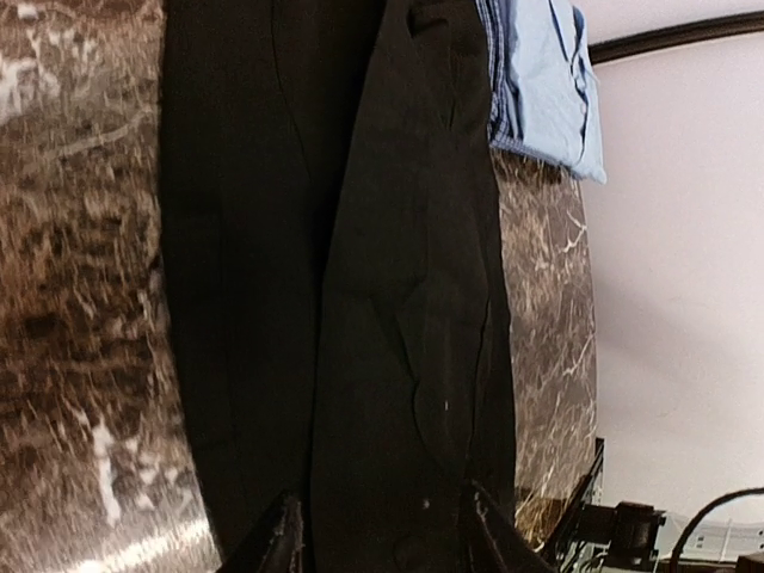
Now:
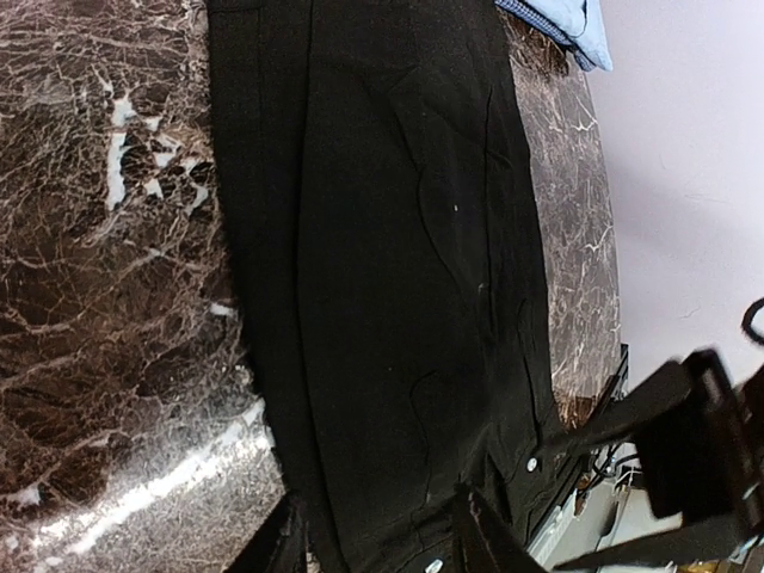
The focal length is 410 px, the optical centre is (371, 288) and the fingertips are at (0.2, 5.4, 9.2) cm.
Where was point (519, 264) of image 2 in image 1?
[489, 439]
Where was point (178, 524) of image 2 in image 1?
out of view
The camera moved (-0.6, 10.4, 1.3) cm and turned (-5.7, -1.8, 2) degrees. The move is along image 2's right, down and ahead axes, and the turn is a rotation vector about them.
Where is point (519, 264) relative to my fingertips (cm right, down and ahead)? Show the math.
In image 1: (489, 439)
Lens distortion: too large to triangulate
Depth by eye: about 29.3 cm
Right of the camera: about 11.1 cm
Down from the camera: about -1.8 cm
From the fingertips = (right, down, depth) - fingertips = (11.1, -1.8, 29.3) - (0.2, 5.4, 9.2) = (10.9, -7.2, 20.1) cm
Between the fingers? no
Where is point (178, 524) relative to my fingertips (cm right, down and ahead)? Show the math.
In image 1: out of view, so can't triangulate
Depth by eye: about 11.9 cm
Right of the camera: about -6.9 cm
Down from the camera: about 8.5 cm
From the fingertips = (right, down, depth) - fingertips = (-6.9, 8.5, 11.9) - (0.2, 5.4, 9.2) = (-7.1, 3.1, 2.7) cm
Between the fingers? no
